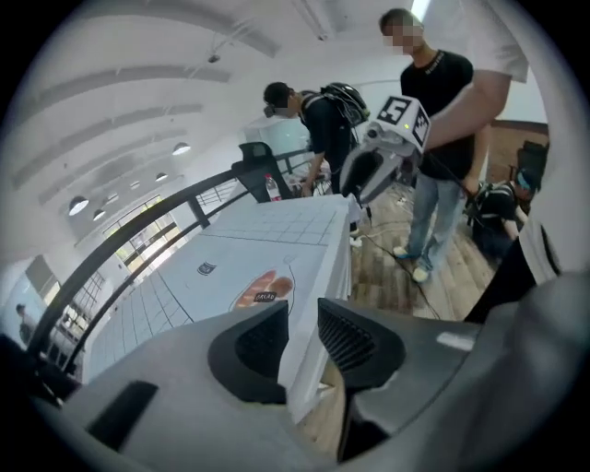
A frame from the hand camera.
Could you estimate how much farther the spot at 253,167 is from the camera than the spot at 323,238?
68.0cm.
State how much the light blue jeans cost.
I can't tell the price of the jeans from a photo.
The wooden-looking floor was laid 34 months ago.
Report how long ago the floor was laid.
The floor was laid 34 months ago.
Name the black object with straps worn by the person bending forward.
A backpack
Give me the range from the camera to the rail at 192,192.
74.5cm.
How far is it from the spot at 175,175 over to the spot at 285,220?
647.4cm.
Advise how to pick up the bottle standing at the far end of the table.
Grip its sides gently, keeping it upright
